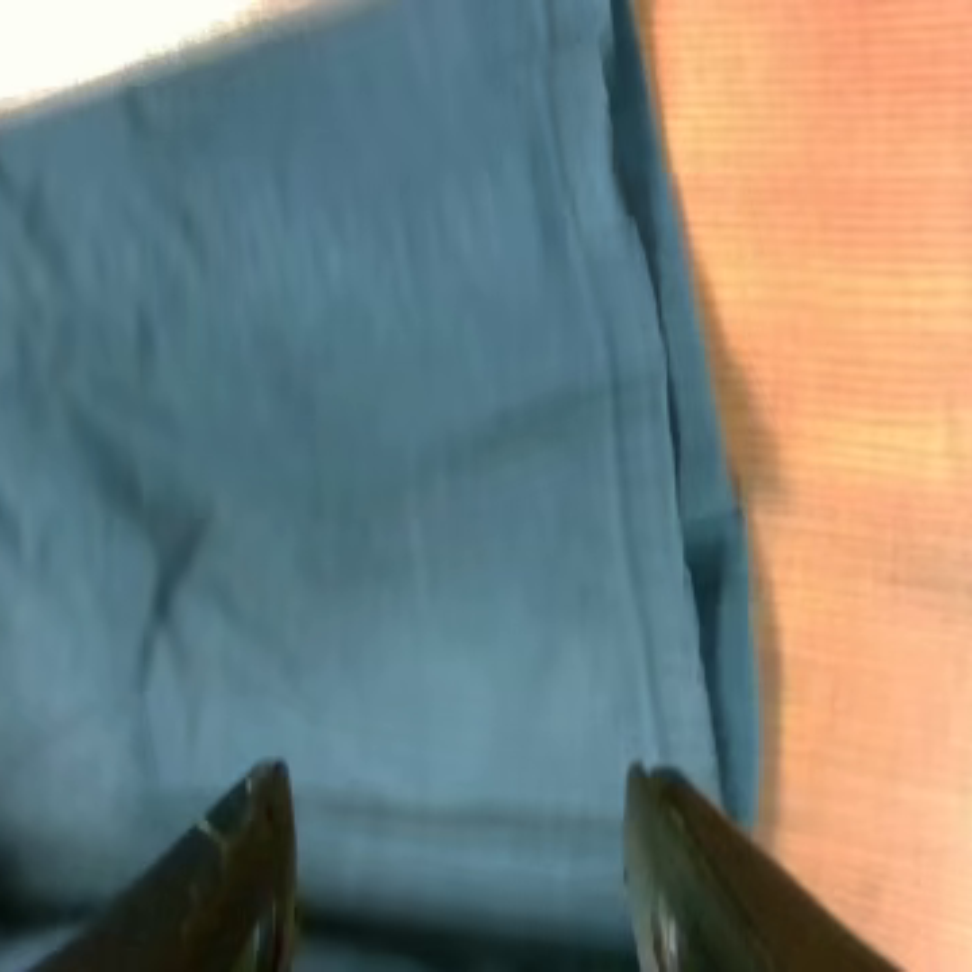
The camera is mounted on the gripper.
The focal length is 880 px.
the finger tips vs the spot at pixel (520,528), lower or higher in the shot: Lower
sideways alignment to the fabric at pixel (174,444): Left by 7.8 cm
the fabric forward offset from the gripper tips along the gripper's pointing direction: 13.2 cm
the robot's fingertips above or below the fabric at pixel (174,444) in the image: Below
